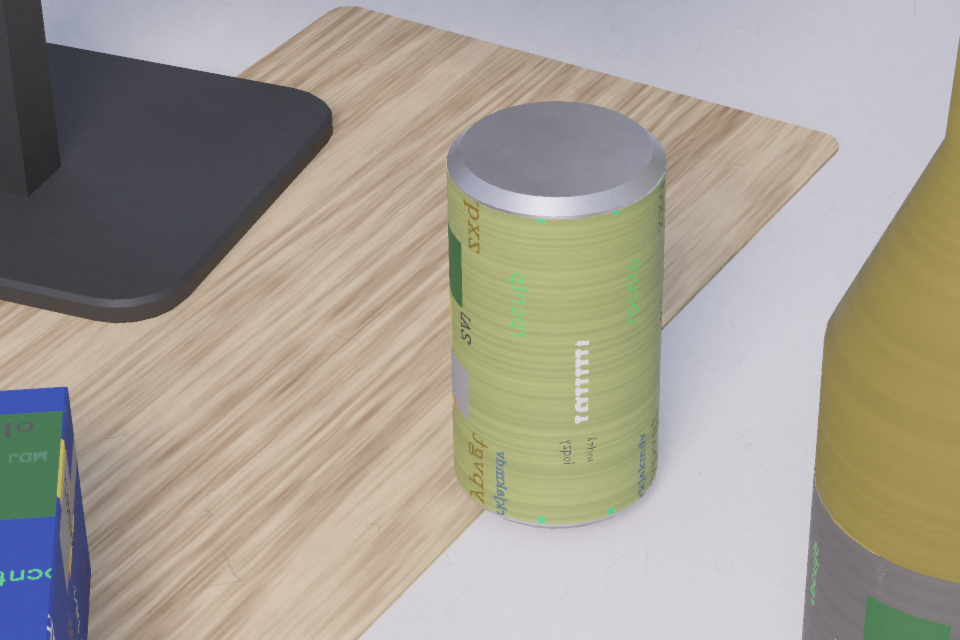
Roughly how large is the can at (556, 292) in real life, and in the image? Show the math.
Real span ≈ 13.4 cm
Edge pixels: (556, 101), (556, 528)
Span in the image = 528 - 101 = 427 px
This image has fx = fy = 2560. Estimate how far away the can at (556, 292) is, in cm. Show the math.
Depth = focal length * real span / span in the image = 2560 * 13.4 / 427 = 80.3 cm
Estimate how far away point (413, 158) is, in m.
1.01
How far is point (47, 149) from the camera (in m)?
0.97
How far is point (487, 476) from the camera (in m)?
0.80
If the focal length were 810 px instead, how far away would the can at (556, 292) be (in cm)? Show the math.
Depth = focal length * real span / span in the image = 810 * 13.4 / 427 = 25.4 cm
